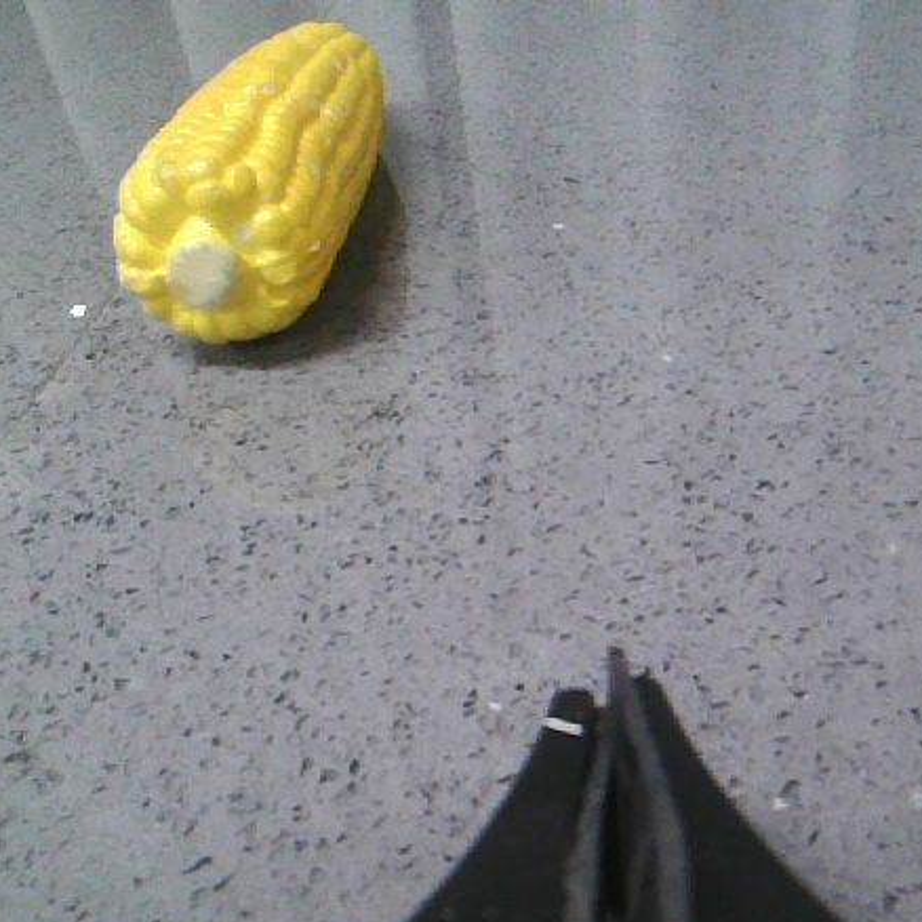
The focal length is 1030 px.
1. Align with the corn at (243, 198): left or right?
left
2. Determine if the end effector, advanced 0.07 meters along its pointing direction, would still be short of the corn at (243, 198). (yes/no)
yes
